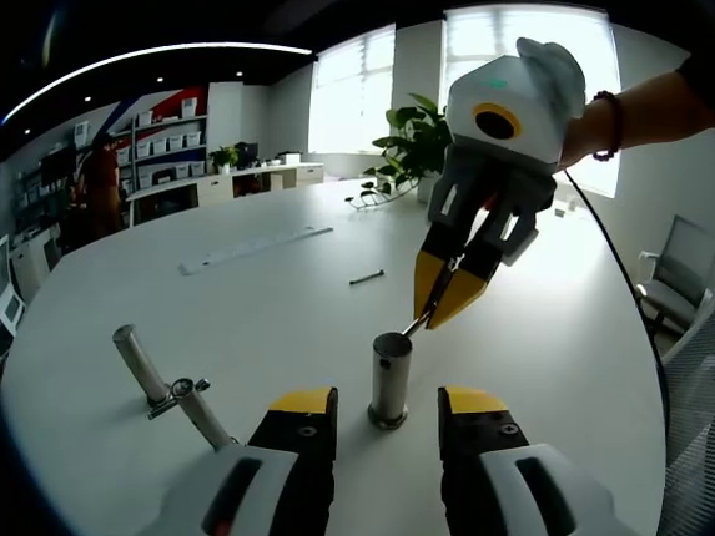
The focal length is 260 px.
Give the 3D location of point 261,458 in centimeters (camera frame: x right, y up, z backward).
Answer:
(-2.7, -5.0, -5.3)

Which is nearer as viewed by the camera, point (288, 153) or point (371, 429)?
point (371, 429)

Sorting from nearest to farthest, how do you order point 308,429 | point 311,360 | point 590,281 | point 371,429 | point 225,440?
point 308,429, point 225,440, point 371,429, point 311,360, point 590,281

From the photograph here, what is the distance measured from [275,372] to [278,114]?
5.570 m

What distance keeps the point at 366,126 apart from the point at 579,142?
3.448m

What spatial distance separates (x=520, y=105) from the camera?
0.091m

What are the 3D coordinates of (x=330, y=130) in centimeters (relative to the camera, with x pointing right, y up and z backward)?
(-45.6, 209.6, -362.3)

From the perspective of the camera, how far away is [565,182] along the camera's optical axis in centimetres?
152.5

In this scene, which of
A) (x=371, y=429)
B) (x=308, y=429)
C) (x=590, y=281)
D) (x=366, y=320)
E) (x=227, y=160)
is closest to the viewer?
(x=308, y=429)

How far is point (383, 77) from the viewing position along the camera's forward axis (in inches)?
104.79

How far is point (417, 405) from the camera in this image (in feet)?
0.518

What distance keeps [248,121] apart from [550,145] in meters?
5.801

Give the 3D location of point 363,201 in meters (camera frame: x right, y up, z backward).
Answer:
(0.017, 0.200, -0.774)

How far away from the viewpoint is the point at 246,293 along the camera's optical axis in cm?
29.2

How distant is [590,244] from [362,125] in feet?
10.690

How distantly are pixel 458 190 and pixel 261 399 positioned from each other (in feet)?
0.649

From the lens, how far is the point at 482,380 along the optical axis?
0.567ft

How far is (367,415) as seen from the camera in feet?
0.499

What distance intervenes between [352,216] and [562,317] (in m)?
0.489

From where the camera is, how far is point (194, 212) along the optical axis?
721 mm

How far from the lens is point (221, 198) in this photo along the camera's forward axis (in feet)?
8.237

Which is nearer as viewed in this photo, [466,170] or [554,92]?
[554,92]

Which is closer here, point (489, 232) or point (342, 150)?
point (489, 232)
